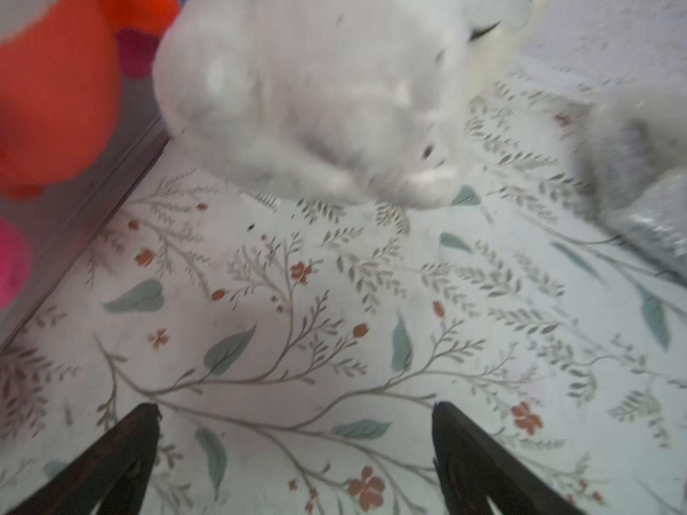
- Does the spot at column 88, row 103 fall at a range of less than 0.06m from the camera?
- No
- distance from camera to the spot at column 187, row 303? A rough figure will do.
- 0.15m
- Distance of the spot at column 532, row 134 relative to the spot at column 187, row 303? A rough figure will do.
- 0.28m
- depth from camera for the spot at column 106, row 314
A rough figure will do.
- 0.14m
- Estimate how far from the lens the spot at column 533, row 319 is. A rough figure will do.
- 0.18m
- Quick check: how far is the spot at column 88, row 103 from the spot at column 533, row 319? A rough figure will do.
- 0.24m
- Tell me the distance between the spot at column 250, row 20 and the spot at column 106, row 314. A rough figure will do.
- 0.15m
